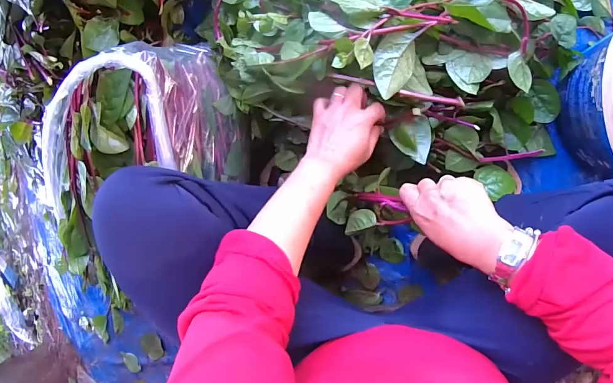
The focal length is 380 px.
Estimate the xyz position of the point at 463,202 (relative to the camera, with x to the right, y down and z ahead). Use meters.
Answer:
(0.152, 0.013, 0.353)

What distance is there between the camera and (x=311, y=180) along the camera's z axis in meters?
0.424

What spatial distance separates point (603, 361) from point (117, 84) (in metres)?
0.647

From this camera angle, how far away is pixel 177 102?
0.488 meters

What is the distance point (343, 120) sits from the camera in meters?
0.462

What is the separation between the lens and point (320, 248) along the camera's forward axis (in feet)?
2.210

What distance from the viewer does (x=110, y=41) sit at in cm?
55.0

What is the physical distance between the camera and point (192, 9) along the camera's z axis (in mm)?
721

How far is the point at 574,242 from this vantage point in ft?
0.892

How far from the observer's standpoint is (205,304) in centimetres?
30.4

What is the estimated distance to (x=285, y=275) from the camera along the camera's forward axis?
0.355 metres

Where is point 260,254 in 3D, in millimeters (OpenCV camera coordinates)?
(-44, 57, 347)

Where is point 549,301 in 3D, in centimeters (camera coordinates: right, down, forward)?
(19.7, 10.1, 26.8)
